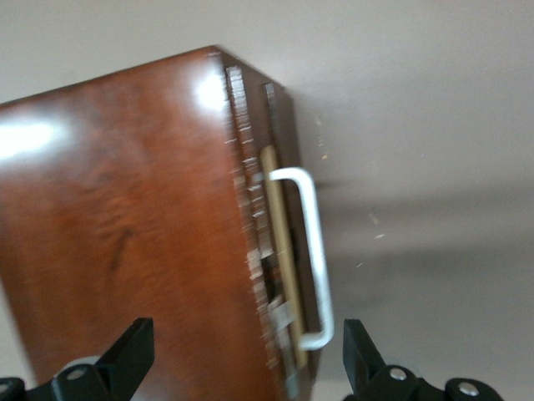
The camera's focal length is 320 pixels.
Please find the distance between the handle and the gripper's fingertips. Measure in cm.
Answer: 14.8 cm
